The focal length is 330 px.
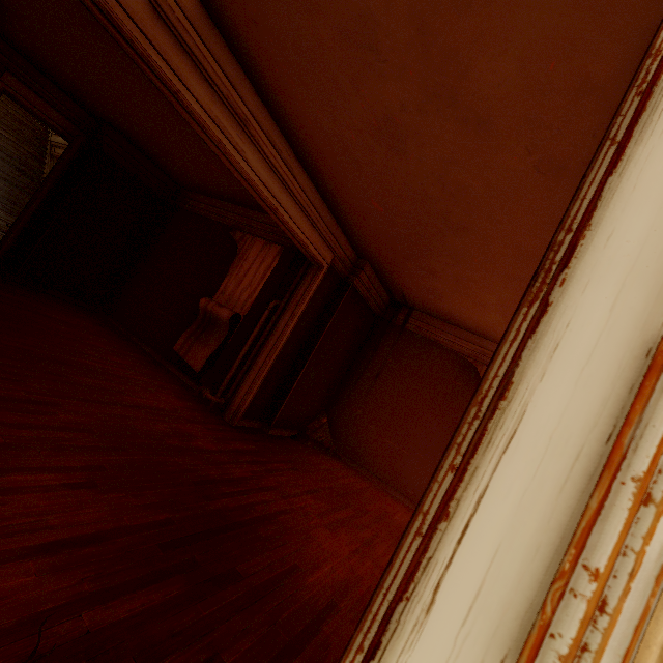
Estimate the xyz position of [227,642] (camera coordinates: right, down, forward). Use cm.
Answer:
(-59, 175, 187)

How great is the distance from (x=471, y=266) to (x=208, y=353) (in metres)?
4.77

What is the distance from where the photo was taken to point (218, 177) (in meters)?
6.63

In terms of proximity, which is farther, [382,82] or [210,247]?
[210,247]

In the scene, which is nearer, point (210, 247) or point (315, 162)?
point (315, 162)

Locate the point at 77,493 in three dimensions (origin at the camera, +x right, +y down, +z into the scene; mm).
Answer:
(-1779, 1134, 2318)

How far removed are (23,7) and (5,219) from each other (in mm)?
7948

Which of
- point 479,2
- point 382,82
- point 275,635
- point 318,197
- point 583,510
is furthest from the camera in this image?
point 318,197

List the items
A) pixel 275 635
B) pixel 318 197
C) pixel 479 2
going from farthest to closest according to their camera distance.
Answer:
pixel 318 197 → pixel 275 635 → pixel 479 2

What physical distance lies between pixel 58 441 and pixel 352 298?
5206mm

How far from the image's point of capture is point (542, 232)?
332 centimetres

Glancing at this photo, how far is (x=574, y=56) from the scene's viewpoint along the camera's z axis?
6.21 feet

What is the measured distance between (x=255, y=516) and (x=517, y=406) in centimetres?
339

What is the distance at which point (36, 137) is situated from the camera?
40.9 feet

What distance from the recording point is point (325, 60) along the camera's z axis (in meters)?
2.78

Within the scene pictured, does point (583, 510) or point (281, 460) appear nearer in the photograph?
point (583, 510)

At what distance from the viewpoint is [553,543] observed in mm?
423

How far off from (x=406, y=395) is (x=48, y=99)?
951 cm

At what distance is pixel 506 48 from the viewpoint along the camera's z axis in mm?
2027

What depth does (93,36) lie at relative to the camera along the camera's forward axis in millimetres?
4281

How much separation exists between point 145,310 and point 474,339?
7.54 m

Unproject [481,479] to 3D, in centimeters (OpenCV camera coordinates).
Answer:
(24, 23, 52)

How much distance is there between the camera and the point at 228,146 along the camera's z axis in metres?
3.65
